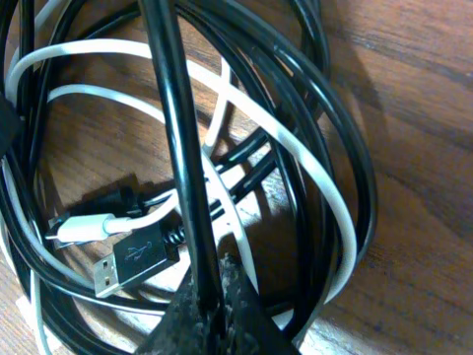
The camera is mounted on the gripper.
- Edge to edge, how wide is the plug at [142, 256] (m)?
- 0.016 metres
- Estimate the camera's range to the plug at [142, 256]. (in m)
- 0.105 metres
